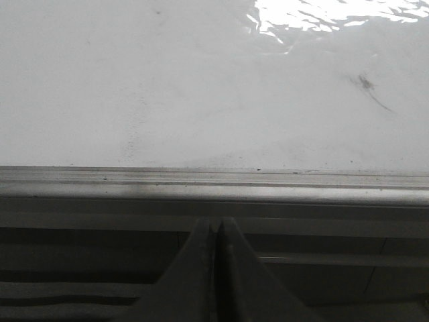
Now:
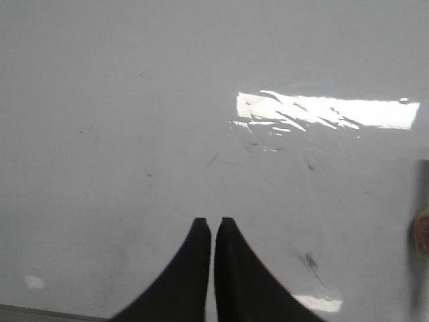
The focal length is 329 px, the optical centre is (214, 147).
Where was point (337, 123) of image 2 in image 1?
out of view
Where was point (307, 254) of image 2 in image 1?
[360, 76]
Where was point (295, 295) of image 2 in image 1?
[349, 122]
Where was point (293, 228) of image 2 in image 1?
[342, 48]
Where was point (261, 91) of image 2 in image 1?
out of view
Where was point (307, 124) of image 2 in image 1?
out of view
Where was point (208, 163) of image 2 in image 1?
out of view
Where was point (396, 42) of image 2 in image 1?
out of view
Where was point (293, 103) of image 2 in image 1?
out of view
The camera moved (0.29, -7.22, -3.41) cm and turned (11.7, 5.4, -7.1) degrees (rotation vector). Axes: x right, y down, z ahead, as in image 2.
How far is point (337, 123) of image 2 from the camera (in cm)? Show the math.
Same point in image 1: out of view, so can't triangulate
Estimated depth ≈ 29.1 cm
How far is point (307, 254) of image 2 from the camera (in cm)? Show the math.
Same point in image 1: (360, 76)
Lens distortion: small
Without the rotation = (360, 76) rotated by (-11.7, -5.4, 7.1) degrees = (325, 161)
Shift in y = 161 - 254 = -93 px
Pixels from centre = 161 - 147 = 14 px
Depth = (focal length · move down - pixels from centre · move ahead) / shift = (329 · (-7.22) - 14 · (-3.41)) / (-93) = (-2375.38 - (-47.74)) / (-93) = -2327.64 / (-93) = 25.0 cm
